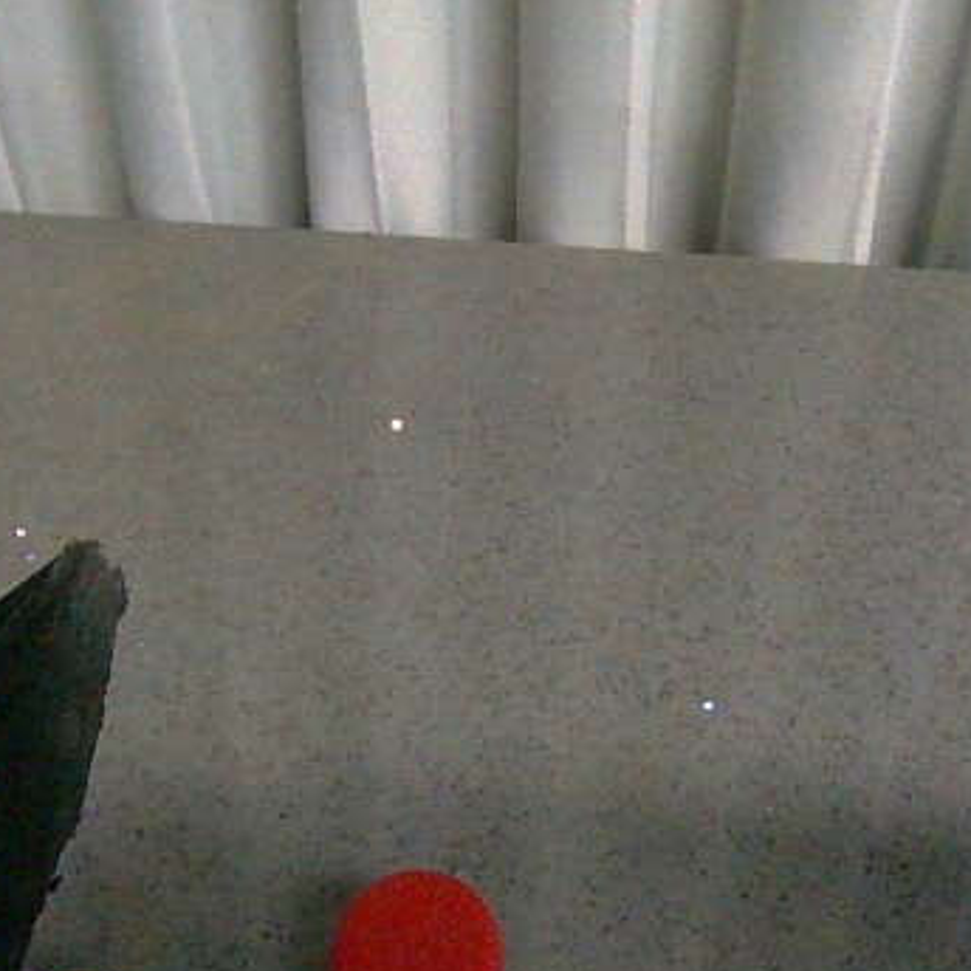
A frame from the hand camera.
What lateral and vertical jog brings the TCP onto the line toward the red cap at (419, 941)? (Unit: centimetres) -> It needs 1.8 cm to the left and 17.1 cm down.
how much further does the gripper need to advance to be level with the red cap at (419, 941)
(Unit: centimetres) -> I'd say 7.4 cm.
